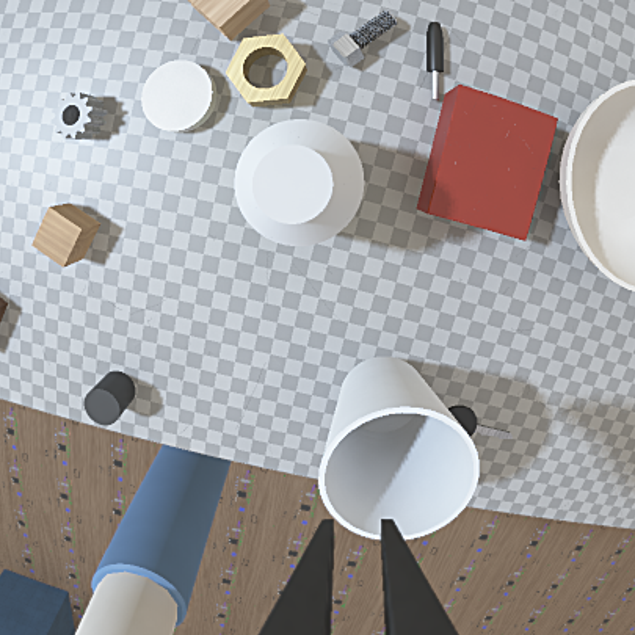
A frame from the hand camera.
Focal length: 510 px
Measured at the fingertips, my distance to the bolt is 251 millimetres.
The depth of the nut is 238 millimetres.
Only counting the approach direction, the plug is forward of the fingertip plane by 179 millimetres.
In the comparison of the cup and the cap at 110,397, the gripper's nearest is the cup.
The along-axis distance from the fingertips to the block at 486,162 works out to 153 millimetres.
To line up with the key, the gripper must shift right.
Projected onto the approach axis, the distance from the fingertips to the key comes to 190 millimetres.
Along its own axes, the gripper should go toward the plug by 45 millimetres to the right and 175 millimetres up.
